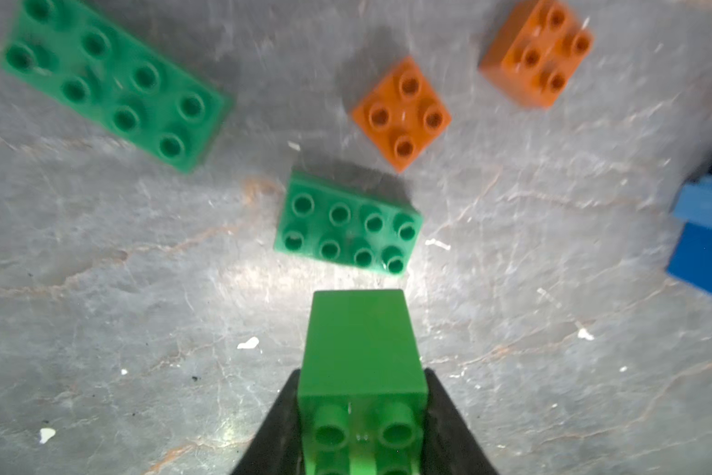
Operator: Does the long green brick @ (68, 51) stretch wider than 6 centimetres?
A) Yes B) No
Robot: B)
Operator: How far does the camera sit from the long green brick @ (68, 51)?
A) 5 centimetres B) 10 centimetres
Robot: B)
